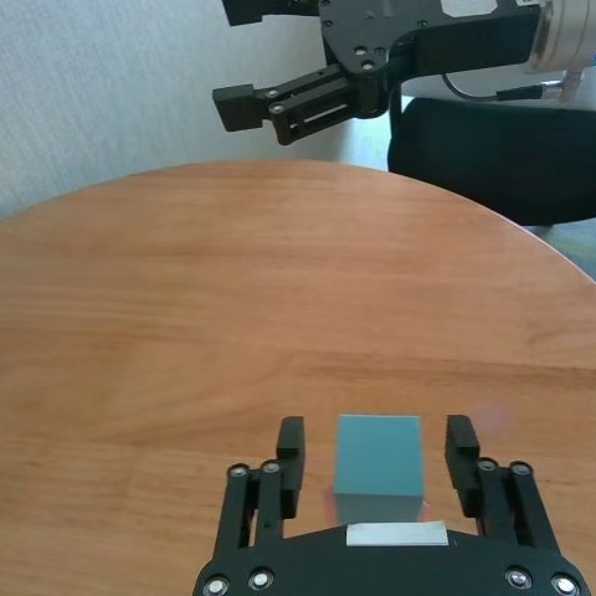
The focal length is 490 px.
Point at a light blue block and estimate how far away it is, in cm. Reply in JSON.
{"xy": [378, 456], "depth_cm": 15.8}
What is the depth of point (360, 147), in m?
1.418
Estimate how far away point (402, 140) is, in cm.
115.8
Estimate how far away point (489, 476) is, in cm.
14.2
